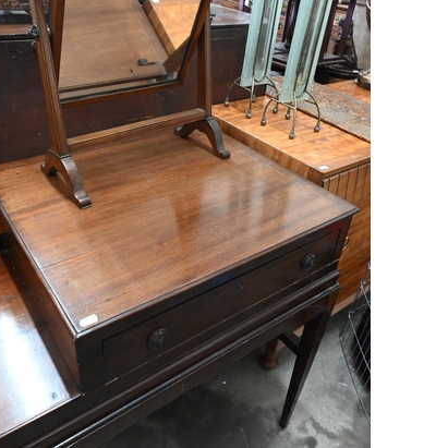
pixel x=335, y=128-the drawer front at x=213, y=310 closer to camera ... The drawer front at x=213, y=310
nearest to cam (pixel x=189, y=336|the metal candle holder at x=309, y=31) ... Pixel x=189, y=336
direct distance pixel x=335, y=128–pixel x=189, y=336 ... 70 centimeters
